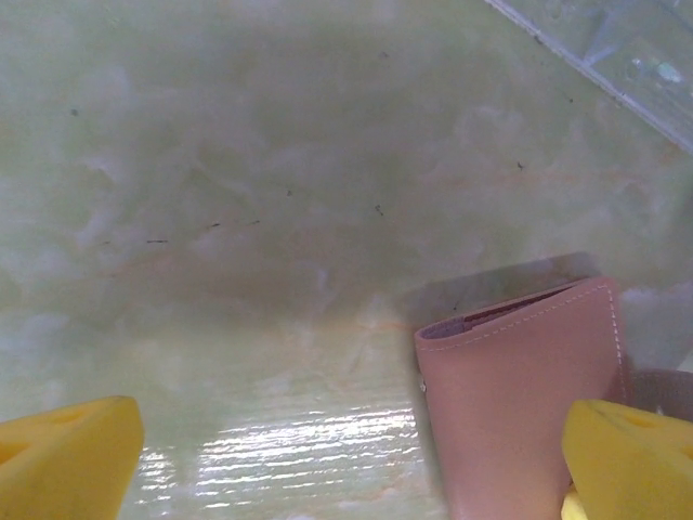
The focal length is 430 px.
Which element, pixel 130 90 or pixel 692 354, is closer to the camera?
pixel 130 90

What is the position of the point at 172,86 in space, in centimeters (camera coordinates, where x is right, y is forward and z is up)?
(-4.9, 12.0, 4.9)

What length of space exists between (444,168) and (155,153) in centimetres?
8.9

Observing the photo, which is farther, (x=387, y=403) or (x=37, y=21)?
(x=387, y=403)

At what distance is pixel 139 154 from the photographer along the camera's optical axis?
0.392ft

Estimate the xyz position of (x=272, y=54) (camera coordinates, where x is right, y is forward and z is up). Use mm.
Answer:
(-22, 125, 61)

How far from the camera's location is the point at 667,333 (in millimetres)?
169

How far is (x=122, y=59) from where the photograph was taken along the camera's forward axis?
0.382 feet

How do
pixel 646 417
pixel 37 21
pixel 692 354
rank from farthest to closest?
pixel 692 354, pixel 37 21, pixel 646 417

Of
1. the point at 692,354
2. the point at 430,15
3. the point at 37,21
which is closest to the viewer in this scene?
the point at 37,21

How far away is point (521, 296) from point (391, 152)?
7.0 centimetres

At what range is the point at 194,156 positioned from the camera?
12.3 cm

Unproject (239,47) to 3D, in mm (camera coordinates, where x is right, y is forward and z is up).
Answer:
(-31, 123, 62)

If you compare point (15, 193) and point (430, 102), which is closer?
point (15, 193)

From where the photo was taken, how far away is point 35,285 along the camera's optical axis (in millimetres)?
117

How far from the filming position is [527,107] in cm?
14.5

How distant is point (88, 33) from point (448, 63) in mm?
106

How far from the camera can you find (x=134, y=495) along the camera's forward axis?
0.128 m

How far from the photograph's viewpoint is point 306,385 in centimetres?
13.7

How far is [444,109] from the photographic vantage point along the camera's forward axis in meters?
0.139

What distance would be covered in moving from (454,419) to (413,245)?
5.7cm

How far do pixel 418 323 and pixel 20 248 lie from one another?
0.392 feet

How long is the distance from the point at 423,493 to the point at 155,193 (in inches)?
5.30
